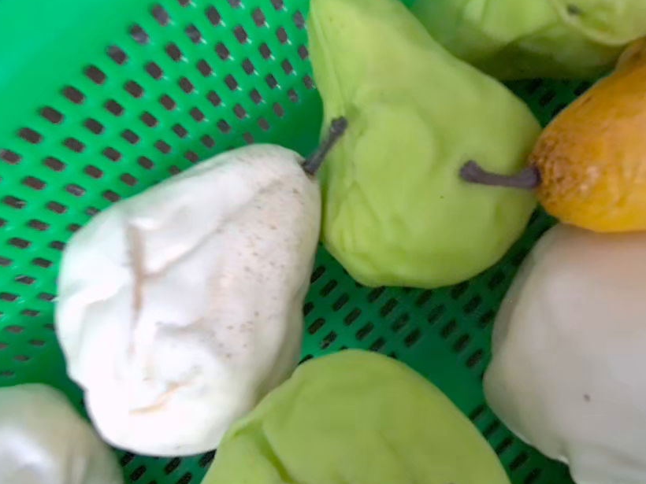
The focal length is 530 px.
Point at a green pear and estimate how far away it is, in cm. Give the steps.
Position in the image: (414, 230)
Endpoints: (420, 24), (438, 286)
Apparent size = √((438 − 420)² + (286 − 24)²) = 263 px
Real size ≈ 7.0 cm
Depth = focal length × real size ÷ apparent size = 530 × 7.0 ÷ 263 = 14.1 cm
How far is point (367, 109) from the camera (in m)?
0.143
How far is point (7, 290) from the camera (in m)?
0.161
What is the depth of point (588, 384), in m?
0.124
